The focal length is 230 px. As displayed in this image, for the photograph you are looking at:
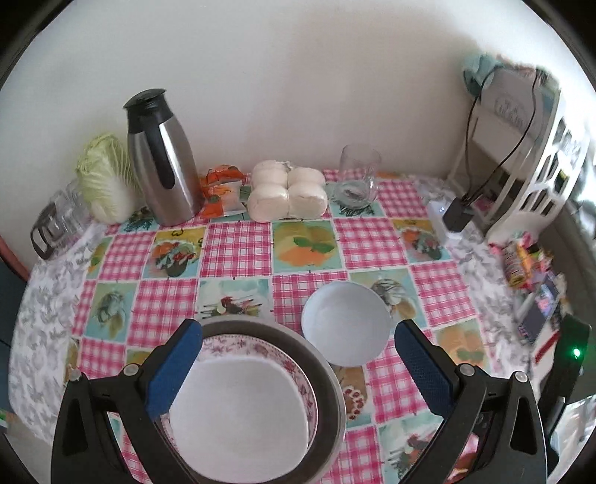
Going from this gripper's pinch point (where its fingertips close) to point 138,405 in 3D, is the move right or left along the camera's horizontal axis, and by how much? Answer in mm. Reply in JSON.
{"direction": "left", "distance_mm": 48}

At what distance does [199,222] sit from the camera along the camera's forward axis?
0.43 meters

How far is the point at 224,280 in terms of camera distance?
14.05 inches

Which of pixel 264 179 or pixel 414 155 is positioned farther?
pixel 414 155

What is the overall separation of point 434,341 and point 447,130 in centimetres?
58.0

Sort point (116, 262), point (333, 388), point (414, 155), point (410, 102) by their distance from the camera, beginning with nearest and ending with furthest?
point (333, 388)
point (116, 262)
point (410, 102)
point (414, 155)

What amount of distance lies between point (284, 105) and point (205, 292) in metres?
0.43

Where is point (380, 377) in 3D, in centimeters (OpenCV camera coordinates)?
(11.6, 17.0, 27.1)

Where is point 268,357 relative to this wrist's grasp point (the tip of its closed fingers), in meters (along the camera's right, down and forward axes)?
(-0.034, 0.085, 0.117)

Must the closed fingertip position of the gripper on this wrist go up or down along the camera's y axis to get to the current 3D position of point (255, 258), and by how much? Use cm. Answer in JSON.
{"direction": "up", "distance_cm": 3.1}

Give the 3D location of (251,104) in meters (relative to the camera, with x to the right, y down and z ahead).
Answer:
(-0.104, -0.342, 0.427)

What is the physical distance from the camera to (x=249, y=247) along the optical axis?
396mm

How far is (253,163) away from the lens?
21.70 inches

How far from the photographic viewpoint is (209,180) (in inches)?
17.94

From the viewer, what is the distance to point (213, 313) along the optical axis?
0.32 m

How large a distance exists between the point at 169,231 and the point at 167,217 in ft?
0.10

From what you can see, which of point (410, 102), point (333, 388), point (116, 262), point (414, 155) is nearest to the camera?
point (333, 388)

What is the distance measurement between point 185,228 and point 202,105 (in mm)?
288

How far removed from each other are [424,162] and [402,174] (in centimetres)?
10.1

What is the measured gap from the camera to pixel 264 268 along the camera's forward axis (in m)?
0.37

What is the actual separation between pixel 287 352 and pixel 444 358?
194mm

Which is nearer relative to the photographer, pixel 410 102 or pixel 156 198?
pixel 156 198

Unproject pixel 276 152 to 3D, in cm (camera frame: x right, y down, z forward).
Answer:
(-5.1, -26.1, 53.3)

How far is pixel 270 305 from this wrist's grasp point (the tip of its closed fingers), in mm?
212

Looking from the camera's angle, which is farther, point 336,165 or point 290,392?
point 336,165

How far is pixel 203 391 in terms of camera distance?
219 millimetres

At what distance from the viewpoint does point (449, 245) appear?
16.27 inches
